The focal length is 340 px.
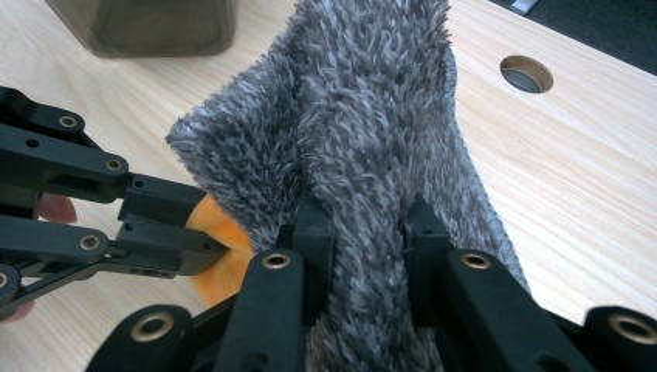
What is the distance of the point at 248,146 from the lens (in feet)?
0.29

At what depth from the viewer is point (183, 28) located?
0.26 meters

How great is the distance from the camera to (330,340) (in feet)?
0.25

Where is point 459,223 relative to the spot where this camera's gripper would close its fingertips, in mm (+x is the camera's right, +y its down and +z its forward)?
(35, 6, 1)

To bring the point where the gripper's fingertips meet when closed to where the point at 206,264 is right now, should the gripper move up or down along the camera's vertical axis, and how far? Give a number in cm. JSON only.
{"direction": "down", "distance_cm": 2.2}

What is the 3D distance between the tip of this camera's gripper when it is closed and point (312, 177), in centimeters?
3.1

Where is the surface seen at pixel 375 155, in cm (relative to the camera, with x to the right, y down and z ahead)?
(1.1, -0.7, 8.0)

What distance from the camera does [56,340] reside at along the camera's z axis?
0.584 feet

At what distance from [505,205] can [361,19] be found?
20.7cm

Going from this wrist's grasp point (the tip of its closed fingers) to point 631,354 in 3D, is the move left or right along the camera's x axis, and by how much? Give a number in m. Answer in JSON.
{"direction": "right", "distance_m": 0.036}

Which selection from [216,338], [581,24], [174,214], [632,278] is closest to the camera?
[216,338]

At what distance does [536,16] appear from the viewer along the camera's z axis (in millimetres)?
1424

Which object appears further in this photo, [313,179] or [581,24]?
[581,24]

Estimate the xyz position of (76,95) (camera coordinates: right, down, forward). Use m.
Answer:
(-0.194, -0.070, 0.258)

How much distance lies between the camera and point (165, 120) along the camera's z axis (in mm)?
253

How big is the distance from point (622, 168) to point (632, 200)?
0.096 feet

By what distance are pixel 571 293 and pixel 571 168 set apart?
0.336 ft

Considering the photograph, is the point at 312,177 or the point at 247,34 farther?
the point at 247,34

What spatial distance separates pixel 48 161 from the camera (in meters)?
0.12

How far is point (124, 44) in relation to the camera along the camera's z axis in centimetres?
26.9

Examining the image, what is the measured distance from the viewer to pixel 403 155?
81 millimetres

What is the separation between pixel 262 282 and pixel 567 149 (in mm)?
297

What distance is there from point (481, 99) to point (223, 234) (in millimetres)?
260

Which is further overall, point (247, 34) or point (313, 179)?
point (247, 34)

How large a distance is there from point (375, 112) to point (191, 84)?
0.776ft

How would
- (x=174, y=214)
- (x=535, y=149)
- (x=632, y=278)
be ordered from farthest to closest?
(x=535, y=149) → (x=632, y=278) → (x=174, y=214)

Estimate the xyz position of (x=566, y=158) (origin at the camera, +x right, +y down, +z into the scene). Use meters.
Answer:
(0.190, -0.021, 0.267)
